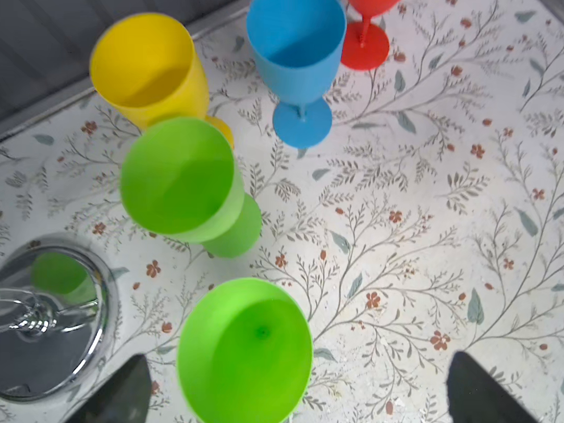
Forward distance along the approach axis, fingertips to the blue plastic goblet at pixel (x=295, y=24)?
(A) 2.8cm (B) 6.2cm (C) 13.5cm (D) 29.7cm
D
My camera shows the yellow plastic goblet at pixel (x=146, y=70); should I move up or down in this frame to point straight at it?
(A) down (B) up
B
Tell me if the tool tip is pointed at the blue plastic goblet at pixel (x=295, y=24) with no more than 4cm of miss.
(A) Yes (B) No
B
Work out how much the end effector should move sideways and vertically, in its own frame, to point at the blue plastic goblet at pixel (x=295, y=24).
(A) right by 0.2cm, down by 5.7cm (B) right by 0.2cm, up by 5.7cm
B
